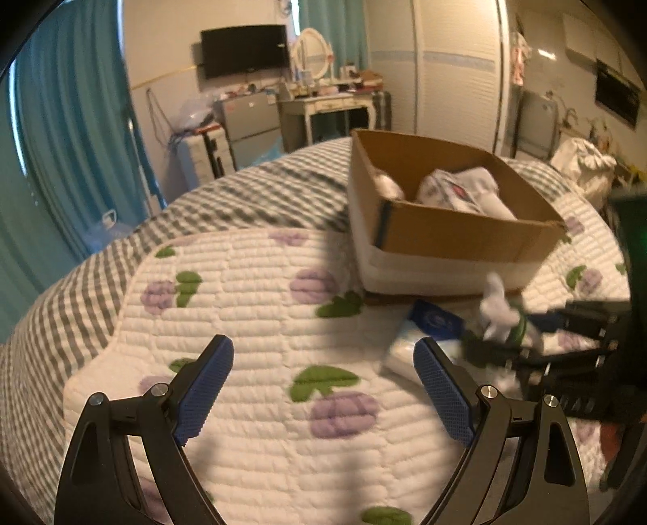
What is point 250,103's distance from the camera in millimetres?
1323

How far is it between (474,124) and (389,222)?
7.341ft

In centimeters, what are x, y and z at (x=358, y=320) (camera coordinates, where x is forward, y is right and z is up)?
(21.5, 3.3, -4.3)

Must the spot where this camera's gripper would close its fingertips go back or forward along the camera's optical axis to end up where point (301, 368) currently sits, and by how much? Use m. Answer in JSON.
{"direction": "forward", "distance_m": 0.053}

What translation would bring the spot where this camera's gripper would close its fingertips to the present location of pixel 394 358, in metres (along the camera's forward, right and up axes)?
(0.040, 0.055, -0.029)

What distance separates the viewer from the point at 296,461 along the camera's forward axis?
0.133m

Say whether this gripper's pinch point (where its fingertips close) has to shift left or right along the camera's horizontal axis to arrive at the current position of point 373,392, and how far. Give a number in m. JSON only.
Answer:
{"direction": "right", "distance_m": 0.040}

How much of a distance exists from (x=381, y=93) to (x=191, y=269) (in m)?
2.374

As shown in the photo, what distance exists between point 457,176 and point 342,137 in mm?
2305

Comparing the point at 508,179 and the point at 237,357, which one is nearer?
the point at 237,357

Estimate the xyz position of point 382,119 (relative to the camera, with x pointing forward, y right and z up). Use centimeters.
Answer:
(200.6, 58.9, 145.0)

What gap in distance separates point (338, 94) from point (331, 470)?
2.192 m

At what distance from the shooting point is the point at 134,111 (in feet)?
3.530

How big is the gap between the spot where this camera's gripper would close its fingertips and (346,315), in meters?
0.090

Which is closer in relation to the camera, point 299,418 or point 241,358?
point 299,418

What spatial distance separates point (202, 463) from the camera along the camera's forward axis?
0.385ft

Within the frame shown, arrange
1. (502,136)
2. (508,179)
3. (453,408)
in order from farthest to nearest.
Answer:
(502,136) → (508,179) → (453,408)

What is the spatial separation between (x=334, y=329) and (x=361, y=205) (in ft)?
0.359

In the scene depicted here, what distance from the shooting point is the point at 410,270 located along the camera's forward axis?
0.613 feet

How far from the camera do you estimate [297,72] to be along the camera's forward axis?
1.591 m

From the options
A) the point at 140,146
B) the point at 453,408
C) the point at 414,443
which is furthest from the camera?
the point at 140,146

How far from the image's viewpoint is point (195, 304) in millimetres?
215

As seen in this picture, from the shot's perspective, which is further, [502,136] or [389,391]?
[502,136]

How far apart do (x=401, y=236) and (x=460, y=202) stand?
0.080 meters

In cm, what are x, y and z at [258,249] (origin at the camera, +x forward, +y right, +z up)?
(26.2, -6.7, 2.4)

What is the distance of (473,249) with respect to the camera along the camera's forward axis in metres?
0.169

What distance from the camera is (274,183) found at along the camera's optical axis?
15.28 inches
